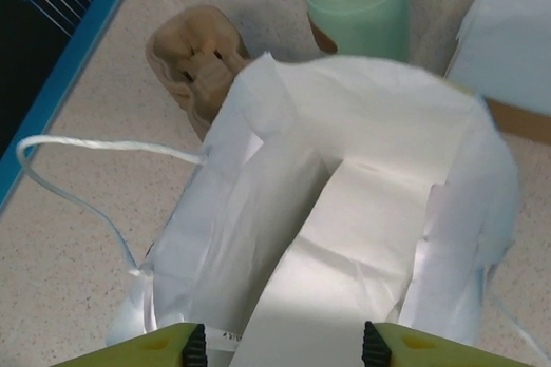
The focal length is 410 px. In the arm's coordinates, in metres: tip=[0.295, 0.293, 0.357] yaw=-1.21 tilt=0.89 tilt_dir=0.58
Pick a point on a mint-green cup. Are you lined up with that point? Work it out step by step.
Mint-green cup: at (366, 22)
Spot straight below the gripper: (377, 358)
Error right in the picture ≈ 0.027 m (measured in the arm's xy plane; from this camera angle, the point appears left of the landing spot)
Error up in the picture ≈ 0.292 m
Picture right, in the arm's axes = (cos(yaw), sin(yaw)) = (cos(-1.21), sin(-1.21)) = (0.353, -0.936)
Picture up, in the arm's axes = (-sin(yaw), cos(yaw)) = (0.936, 0.353)
Move = error right * picture right + error up * picture up = 0.027 * (0.353, -0.936) + 0.292 * (0.936, 0.353) = (0.283, 0.078) m
Goal = tip + move = (0.295, 0.293) + (0.283, 0.078) = (0.578, 0.371) m
Length of the move = sqrt(0.283^2 + 0.078^2) = 0.294 m
Lined up (within 0.02 m)? 0.294 >= 0.02, so no
